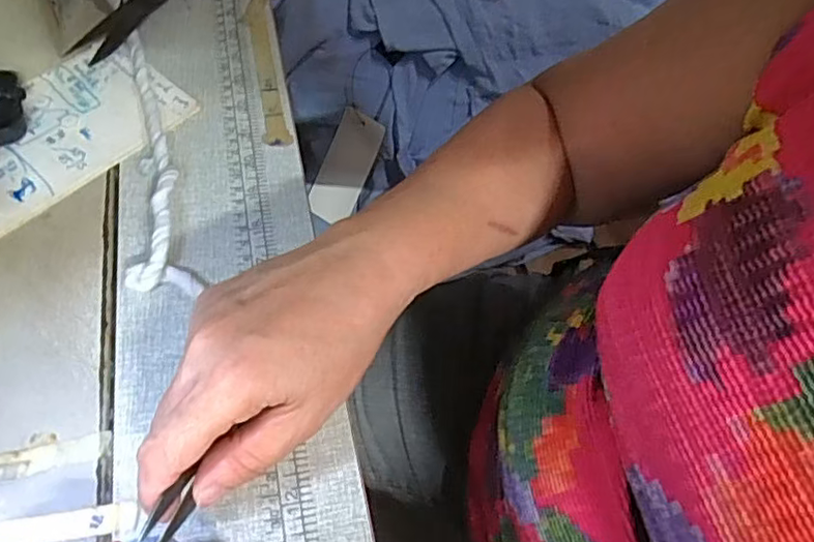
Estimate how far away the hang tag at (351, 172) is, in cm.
61.7
